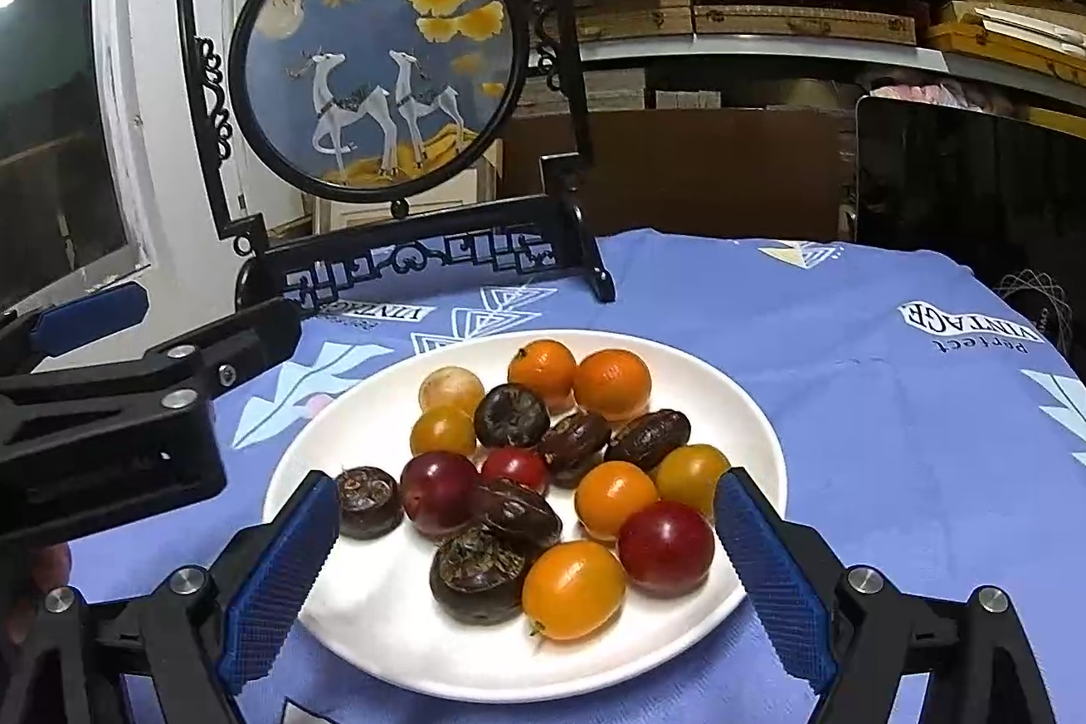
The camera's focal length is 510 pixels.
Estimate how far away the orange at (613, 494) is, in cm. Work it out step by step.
Physical size ≈ 3.4 cm
Endpoints: (582, 522), (641, 470)
Size in the image = √((641 − 582)² + (522 − 470)²) = 79 px
Depth = focal length × physical size / size in the image = 510 × 3.4 / 79 = 21.9 cm
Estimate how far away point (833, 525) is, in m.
0.20
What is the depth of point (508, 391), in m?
0.28
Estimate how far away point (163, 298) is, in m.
1.12
